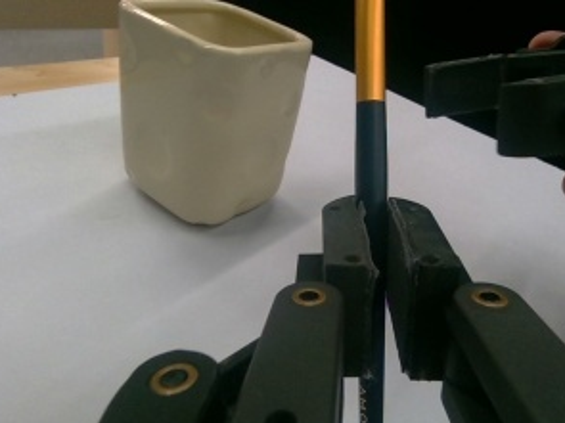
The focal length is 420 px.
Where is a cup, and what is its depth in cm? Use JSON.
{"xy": [213, 62], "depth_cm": 18.9}
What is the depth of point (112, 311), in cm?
19.4
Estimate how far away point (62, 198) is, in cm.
24.3
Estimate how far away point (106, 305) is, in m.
0.195
